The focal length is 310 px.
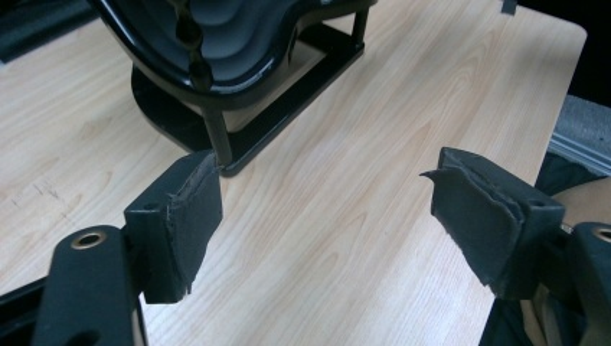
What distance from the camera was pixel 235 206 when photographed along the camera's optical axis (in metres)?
0.293

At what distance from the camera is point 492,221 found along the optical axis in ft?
0.246

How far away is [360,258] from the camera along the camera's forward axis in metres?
0.270

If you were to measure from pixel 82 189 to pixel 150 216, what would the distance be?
11.43 inches

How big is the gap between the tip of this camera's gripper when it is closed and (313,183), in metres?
0.198

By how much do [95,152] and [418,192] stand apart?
330 millimetres

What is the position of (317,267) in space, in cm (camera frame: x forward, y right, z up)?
(26.4, 1.0, -8.0)

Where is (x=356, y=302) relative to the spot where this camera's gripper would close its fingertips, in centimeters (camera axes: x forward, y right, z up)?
(13.8, 3.1, -10.1)

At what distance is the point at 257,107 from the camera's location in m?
0.358

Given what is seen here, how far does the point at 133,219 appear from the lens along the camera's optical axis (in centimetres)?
6.9

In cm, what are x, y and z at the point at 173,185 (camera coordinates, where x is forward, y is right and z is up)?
(8.0, -3.4, -0.3)

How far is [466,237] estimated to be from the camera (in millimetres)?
86

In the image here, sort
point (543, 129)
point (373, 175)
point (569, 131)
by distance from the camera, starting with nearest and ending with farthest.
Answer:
point (373, 175) → point (543, 129) → point (569, 131)

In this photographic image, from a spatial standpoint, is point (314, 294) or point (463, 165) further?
point (314, 294)

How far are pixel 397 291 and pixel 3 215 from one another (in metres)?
0.352

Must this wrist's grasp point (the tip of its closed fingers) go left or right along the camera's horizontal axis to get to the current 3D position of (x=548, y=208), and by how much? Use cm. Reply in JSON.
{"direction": "right", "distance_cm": 4.2}

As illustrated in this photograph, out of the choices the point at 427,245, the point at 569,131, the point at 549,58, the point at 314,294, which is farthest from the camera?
the point at 569,131

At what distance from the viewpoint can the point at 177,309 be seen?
0.795 feet

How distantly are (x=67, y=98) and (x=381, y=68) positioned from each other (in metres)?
0.381

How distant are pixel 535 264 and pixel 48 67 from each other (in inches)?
19.95

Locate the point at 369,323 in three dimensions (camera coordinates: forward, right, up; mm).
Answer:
(242, 50, -117)

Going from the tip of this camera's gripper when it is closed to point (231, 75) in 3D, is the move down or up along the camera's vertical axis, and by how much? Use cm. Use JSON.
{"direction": "up", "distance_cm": 7.6}

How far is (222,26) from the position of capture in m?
0.256

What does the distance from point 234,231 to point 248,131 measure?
0.355 ft

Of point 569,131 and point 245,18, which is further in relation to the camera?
point 569,131

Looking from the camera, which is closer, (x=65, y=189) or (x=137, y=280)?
(x=137, y=280)

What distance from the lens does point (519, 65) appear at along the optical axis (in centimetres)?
42.2
